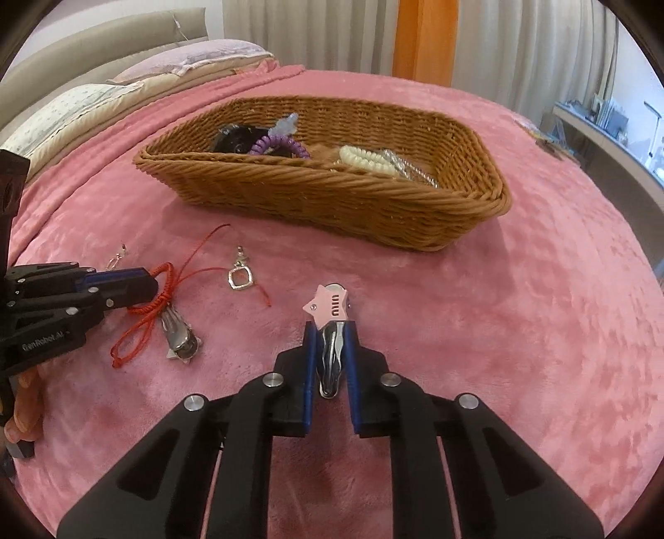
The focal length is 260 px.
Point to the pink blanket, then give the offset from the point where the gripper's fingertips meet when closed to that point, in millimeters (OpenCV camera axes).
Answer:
(498,353), offset (93, 10, -13)

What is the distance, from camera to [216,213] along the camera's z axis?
192 millimetres

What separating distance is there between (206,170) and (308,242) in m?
0.081

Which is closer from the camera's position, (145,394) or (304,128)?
(145,394)

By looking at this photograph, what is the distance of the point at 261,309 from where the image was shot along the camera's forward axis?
0.135 m

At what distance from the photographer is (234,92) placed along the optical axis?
1.958 ft

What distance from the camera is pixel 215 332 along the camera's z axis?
4.90 inches

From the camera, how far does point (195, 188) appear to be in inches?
6.73

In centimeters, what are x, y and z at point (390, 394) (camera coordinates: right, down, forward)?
(1.9, 3.9, 7.1)

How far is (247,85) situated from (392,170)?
78.2 cm

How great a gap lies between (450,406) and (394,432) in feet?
0.062

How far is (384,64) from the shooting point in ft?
4.310

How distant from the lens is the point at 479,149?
0.161 meters

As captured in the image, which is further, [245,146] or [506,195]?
[245,146]

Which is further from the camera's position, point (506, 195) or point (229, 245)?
point (229, 245)

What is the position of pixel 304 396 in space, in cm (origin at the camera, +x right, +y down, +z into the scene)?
(-0.8, 4.0, 7.3)

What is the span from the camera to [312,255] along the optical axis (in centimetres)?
16.2

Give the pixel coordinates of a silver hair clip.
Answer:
(331, 361)

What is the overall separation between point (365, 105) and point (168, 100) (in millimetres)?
702
